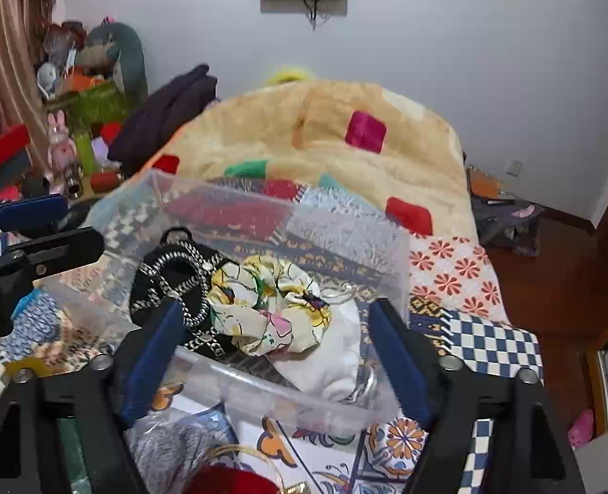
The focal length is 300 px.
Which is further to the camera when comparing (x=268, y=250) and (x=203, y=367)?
(x=268, y=250)

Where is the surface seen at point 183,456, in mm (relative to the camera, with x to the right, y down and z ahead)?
(-68, 130, 136)

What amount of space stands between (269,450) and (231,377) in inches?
3.22

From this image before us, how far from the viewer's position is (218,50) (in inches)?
49.99

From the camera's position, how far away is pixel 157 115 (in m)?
0.703

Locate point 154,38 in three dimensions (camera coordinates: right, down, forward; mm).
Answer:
(-833, -1199, 1234)

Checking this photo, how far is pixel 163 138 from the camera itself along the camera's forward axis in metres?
0.699

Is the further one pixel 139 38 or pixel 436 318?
pixel 139 38

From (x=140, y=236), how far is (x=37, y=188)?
0.655 meters

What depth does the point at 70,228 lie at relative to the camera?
0.569 meters

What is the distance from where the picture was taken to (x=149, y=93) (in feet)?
4.885

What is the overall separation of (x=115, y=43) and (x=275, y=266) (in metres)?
1.793

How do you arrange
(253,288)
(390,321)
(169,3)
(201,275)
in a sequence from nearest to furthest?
1. (390,321)
2. (253,288)
3. (201,275)
4. (169,3)

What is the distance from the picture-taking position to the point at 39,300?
0.704 feet

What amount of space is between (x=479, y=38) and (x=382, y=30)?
49.1 centimetres

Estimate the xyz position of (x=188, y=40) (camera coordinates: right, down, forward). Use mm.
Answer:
(-602, -1122, 1237)

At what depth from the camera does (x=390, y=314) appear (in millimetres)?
103

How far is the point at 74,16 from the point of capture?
3.546ft

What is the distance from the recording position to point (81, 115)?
43.87 inches

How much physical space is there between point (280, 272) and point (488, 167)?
164.0cm

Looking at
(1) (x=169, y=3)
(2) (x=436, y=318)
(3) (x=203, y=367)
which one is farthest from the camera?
(1) (x=169, y=3)

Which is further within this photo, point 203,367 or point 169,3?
point 169,3

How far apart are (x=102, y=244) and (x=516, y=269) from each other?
1.487 meters
